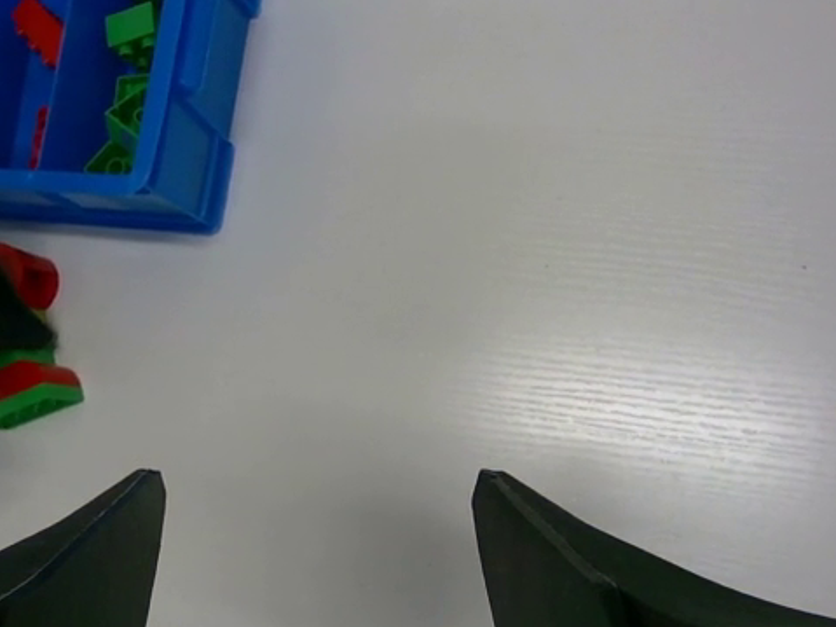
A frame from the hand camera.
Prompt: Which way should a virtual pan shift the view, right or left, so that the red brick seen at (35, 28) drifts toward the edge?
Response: right

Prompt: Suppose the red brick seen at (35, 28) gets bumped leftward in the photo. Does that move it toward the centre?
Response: no

